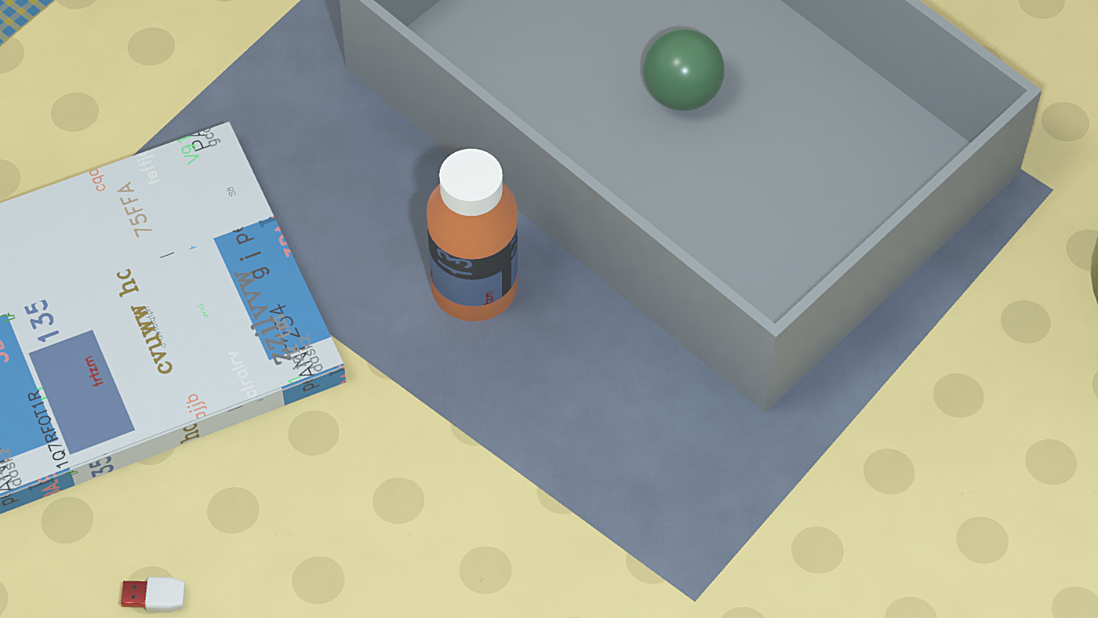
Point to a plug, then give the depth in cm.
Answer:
(154, 594), 135.0 cm

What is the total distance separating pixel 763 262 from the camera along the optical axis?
145.3 cm

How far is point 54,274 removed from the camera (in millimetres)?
1429

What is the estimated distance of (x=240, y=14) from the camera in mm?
1535

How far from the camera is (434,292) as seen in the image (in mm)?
1436

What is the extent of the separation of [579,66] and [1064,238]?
27.1 cm

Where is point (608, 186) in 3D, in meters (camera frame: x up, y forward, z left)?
(0.064, 1.476, -0.031)

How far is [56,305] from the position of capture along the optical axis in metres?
1.420

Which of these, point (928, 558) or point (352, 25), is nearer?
point (928, 558)

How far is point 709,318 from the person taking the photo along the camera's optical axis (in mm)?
1388

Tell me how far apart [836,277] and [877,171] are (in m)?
0.135

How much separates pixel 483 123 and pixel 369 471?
186 millimetres

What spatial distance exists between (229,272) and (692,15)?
29.5cm

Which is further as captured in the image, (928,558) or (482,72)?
(482,72)

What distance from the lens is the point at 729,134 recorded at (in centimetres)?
149.3

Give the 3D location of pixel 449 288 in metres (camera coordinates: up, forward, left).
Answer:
(0.010, 1.415, 0.049)

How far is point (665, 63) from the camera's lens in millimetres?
1470
